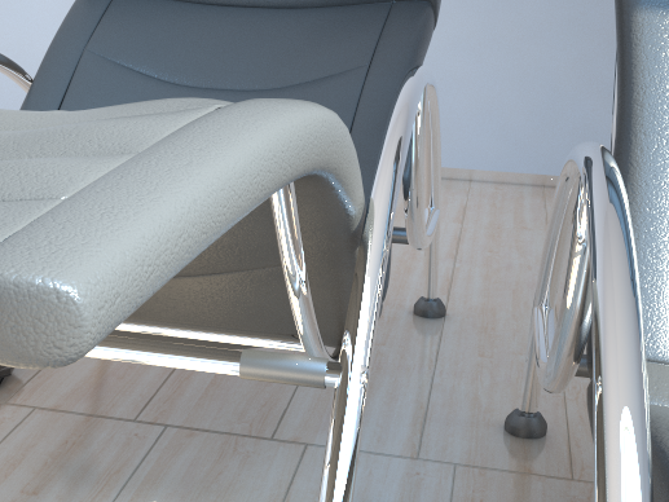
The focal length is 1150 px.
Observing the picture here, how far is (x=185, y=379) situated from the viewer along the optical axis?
2225 millimetres

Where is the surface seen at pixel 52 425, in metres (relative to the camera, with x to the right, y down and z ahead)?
(-0.49, 0.31, 1.99)

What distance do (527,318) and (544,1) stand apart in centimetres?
163

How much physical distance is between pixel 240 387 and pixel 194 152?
1.48 meters

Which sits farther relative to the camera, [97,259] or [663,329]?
[663,329]

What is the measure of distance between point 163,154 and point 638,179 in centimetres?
75

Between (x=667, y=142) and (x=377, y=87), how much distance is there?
0.70m

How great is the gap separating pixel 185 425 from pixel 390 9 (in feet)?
3.02

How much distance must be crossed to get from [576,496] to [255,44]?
0.98 metres

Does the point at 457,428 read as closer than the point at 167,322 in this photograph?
No

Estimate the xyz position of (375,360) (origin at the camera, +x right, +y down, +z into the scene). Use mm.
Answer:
(83, 225, 2392)

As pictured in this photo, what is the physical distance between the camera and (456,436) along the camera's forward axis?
2.06m

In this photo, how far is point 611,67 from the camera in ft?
13.1

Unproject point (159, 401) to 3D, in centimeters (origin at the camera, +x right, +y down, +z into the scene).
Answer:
(-32, 28, 212)

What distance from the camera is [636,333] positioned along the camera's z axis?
2.57 ft

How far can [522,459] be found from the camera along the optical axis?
1988 mm

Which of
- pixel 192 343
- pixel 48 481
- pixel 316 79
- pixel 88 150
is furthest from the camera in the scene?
pixel 316 79

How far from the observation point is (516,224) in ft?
11.7

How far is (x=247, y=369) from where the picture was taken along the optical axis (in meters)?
1.18

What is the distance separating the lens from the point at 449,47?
4052 mm

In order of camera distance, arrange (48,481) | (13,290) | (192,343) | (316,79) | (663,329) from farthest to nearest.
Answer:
(316,79) → (48,481) → (192,343) → (663,329) → (13,290)

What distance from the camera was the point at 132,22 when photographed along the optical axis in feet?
7.17

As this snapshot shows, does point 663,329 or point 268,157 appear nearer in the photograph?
point 268,157
